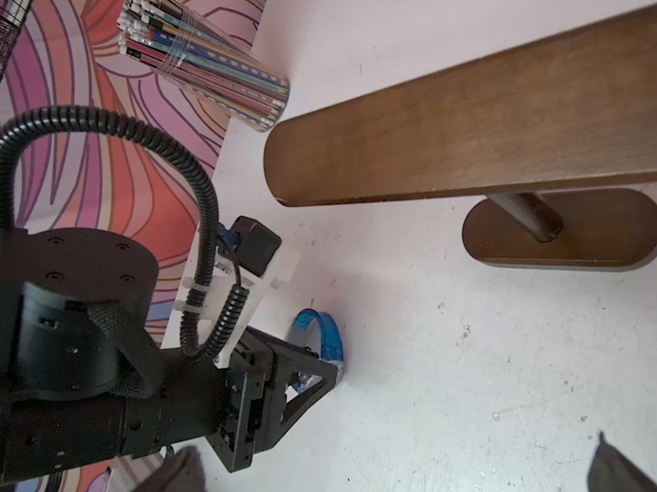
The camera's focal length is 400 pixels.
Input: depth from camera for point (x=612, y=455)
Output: Roughly 7.6 cm from the viewpoint.
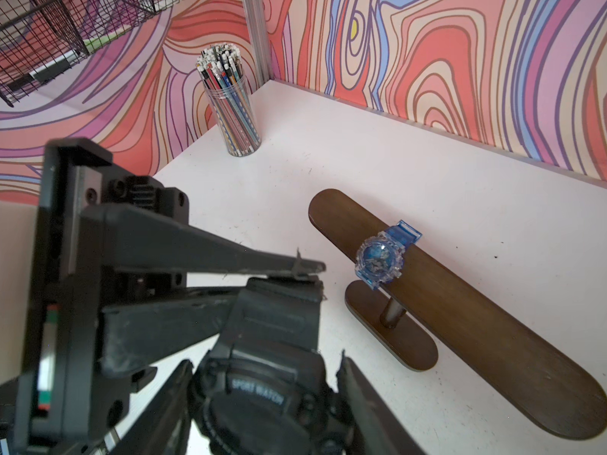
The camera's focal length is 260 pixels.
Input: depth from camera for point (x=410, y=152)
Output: Roughly 53.5 cm from the viewpoint.
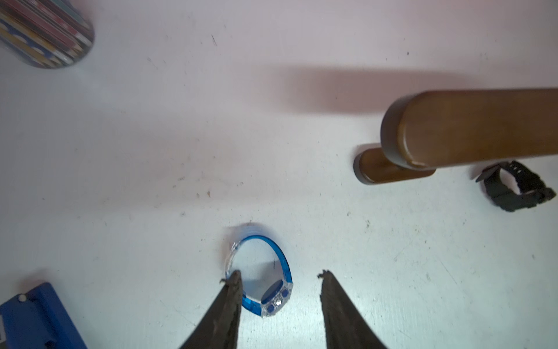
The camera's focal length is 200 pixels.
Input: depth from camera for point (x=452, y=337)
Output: Roughly 25.5 cm from the viewpoint.
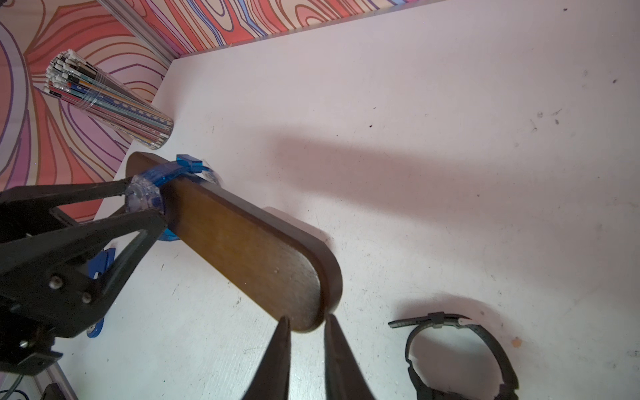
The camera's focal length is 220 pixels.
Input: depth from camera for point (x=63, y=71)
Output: Roughly 37.6 cm from the viewpoint.
